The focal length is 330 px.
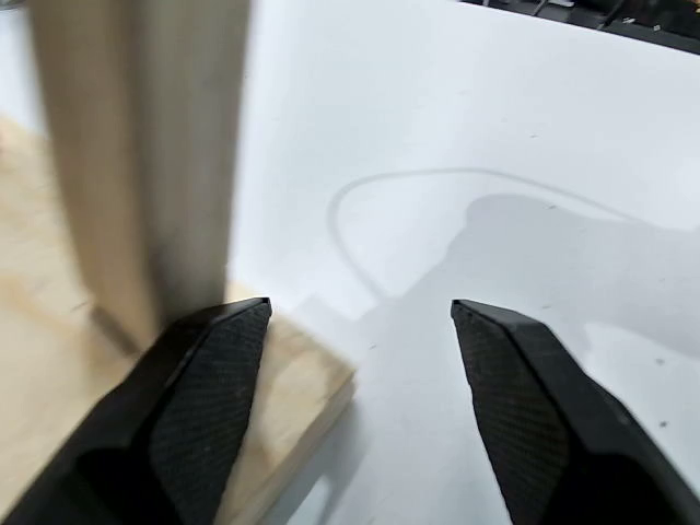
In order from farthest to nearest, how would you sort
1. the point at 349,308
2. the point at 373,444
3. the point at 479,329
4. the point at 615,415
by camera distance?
1. the point at 349,308
2. the point at 373,444
3. the point at 479,329
4. the point at 615,415

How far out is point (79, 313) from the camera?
96 millimetres

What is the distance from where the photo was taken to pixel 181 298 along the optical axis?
7.7 centimetres

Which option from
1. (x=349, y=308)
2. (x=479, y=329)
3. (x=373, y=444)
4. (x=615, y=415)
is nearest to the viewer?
(x=615, y=415)

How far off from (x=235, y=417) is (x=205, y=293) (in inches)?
1.22

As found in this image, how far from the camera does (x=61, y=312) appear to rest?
3.78 inches

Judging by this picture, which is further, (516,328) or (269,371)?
(269,371)

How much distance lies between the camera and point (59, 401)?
0.271 feet

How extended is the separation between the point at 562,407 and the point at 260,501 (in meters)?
0.075

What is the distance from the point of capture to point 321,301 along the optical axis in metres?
0.145

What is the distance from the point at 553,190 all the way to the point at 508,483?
196mm

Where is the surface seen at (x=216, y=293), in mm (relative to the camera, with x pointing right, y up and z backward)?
(-37, -2, -86)

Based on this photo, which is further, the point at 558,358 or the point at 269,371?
the point at 269,371

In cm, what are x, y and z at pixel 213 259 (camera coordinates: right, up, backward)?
(-3.4, 0.6, -7.9)

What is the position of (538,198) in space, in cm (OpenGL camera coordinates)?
(11.2, 5.4, -20.5)

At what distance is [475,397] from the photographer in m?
0.086

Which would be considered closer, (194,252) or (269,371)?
(194,252)

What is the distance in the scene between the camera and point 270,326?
10.3 cm

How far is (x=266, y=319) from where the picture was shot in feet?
0.314

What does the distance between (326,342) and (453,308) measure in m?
0.057

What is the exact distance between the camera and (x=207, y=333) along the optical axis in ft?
0.214

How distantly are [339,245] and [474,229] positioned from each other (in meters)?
0.077

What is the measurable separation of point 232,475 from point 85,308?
0.214ft
